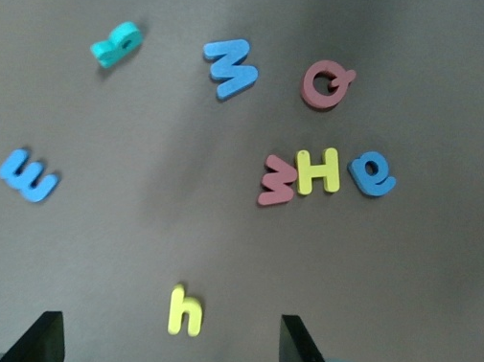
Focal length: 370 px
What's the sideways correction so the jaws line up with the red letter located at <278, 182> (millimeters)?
right: 69
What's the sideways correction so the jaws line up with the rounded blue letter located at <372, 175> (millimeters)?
right: 141
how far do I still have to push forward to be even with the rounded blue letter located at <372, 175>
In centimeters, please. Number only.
11.7
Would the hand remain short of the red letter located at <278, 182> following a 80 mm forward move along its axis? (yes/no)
yes
